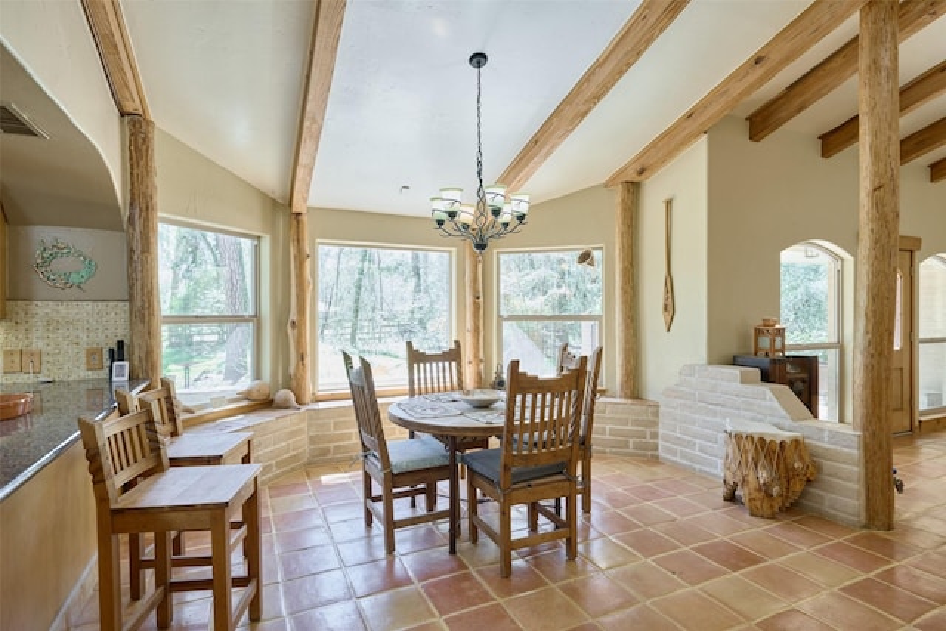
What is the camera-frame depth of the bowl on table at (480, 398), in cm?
307.6
